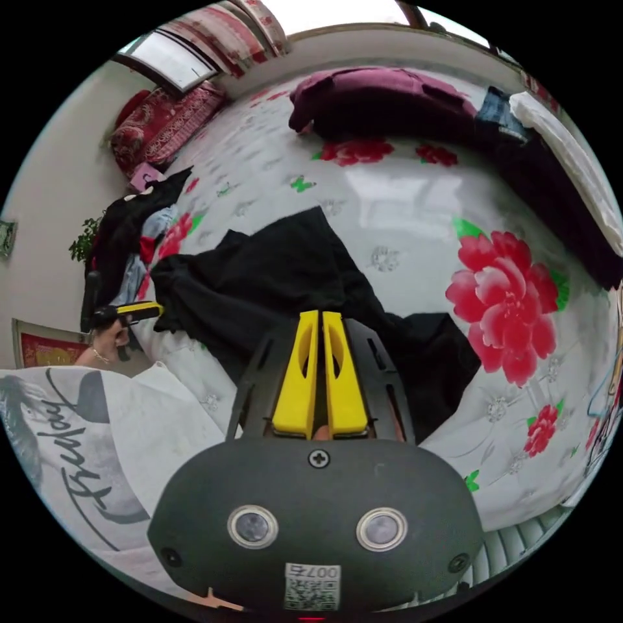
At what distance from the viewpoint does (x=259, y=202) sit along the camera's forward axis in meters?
0.38

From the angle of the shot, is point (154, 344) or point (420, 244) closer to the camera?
point (420, 244)

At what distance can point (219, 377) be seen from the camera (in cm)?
33.2

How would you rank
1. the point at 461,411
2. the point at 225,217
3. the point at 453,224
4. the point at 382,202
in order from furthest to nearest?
the point at 225,217 > the point at 382,202 > the point at 453,224 > the point at 461,411

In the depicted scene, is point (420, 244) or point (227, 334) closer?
point (420, 244)

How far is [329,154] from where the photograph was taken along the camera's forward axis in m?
0.34

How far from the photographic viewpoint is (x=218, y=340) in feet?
1.08

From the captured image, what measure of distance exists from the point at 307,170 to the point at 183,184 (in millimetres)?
799

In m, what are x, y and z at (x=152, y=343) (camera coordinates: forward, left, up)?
(0.464, 0.518, -0.083)

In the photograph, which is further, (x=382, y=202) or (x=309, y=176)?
(x=309, y=176)

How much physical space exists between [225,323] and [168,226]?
651 mm

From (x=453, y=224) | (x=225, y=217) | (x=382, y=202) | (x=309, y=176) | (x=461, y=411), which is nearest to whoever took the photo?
(x=461, y=411)

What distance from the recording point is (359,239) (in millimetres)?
280

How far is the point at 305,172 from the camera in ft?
1.15

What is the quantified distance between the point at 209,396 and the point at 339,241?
15.31 inches

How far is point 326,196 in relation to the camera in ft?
1.04

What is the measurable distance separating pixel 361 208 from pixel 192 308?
38.9 centimetres

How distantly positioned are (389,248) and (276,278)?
191mm

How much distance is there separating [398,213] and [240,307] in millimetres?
322

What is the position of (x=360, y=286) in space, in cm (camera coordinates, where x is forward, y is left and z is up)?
(25.8, -7.4, 4.6)

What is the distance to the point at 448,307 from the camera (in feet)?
0.71

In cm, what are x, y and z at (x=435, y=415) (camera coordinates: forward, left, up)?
(19.0, -16.9, -13.0)

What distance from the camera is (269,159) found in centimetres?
41.6
